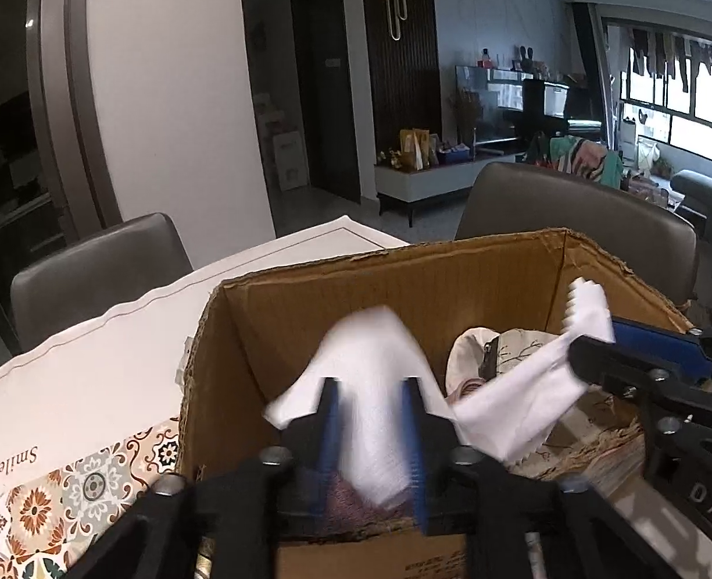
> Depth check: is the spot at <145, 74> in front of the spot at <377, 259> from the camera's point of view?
no
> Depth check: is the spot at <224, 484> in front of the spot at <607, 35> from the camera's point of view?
yes
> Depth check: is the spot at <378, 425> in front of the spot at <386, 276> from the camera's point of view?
yes
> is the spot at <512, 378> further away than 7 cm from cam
yes
